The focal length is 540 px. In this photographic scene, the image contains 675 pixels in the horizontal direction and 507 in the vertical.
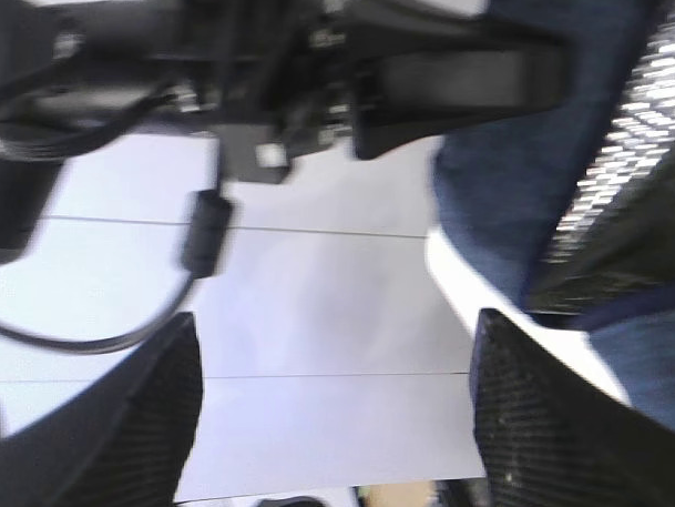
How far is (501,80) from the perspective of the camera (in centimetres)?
17.1

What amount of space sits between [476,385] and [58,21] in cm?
18.8

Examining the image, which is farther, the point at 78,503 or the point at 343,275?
the point at 343,275

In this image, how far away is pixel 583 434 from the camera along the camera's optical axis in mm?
74

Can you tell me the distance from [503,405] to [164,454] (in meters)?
0.061

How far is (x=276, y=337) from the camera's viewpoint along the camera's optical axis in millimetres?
833

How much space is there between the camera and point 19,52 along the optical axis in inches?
7.62

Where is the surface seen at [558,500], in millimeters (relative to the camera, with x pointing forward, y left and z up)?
(79, -31, -35)

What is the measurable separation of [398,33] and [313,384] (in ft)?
2.428

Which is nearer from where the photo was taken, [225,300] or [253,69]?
[253,69]

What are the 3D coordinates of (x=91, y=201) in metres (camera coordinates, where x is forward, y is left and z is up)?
(0.740, 0.334, 0.071)

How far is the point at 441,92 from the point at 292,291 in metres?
0.663

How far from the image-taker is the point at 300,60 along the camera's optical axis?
0.578 feet

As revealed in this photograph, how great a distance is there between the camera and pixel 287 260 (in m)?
0.815

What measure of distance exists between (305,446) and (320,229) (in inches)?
13.70

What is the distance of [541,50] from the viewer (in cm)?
16.6

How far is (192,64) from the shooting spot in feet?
0.602

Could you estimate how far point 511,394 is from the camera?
95 mm

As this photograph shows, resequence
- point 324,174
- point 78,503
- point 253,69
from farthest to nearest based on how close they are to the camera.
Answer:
1. point 324,174
2. point 253,69
3. point 78,503

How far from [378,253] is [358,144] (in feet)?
2.105

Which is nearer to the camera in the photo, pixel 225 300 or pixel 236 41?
pixel 236 41

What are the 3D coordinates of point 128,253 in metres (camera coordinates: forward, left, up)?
(0.764, 0.293, 0.000)

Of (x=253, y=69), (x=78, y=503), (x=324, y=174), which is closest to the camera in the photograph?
(x=78, y=503)
